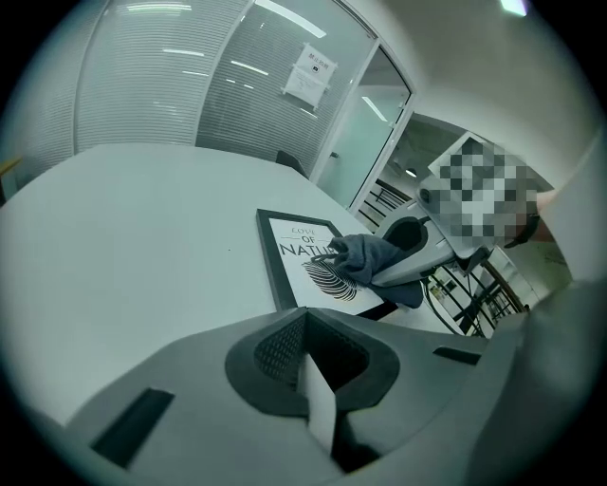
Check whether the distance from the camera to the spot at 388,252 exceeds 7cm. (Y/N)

Y

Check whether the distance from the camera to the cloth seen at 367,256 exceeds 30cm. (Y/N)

N

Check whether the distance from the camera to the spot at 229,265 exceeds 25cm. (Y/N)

N

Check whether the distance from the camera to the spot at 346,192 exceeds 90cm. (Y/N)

Y

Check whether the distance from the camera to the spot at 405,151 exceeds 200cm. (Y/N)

Y

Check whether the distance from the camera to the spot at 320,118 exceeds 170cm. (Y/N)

N

